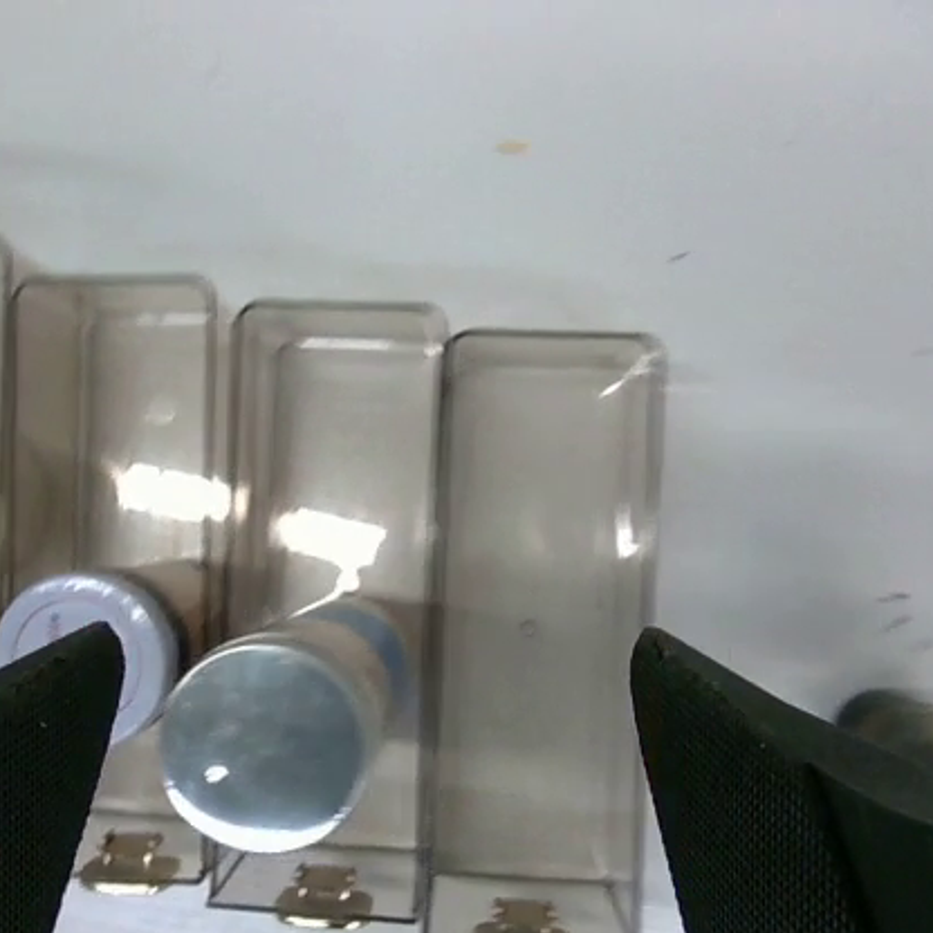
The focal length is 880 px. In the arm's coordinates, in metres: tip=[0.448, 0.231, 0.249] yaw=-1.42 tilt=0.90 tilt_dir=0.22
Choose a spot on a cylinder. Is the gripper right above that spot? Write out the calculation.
Cylinder: pixel (270, 730)
Going straight down, the gripper lands at: (446, 588)
Gap right in the picture ≈ -0.038 m
Gap up in the picture ≈ -0.032 m
Picture right, in the arm's axes = (cos(yaw), sin(yaw)) = (cos(-1.42), sin(-1.42)) = (0.150, -0.989)
Picture up, in the arm's axes = (-sin(yaw), cos(yaw)) = (0.989, 0.150)
Move = gap right × picture right + gap up × picture up = -0.038 × (0.150, -0.989) + (-0.032) × (0.989, 0.150) = (-0.037, 0.033) m
New position = tip + move = (0.448, 0.231) + (-0.037, 0.033) = (0.411, 0.264) m
Distance to move = √((-0.037)² + 0.033²) = 0.050 m
Lined up (within 0.02 m)? 0.050 ≥ 0.02, so no
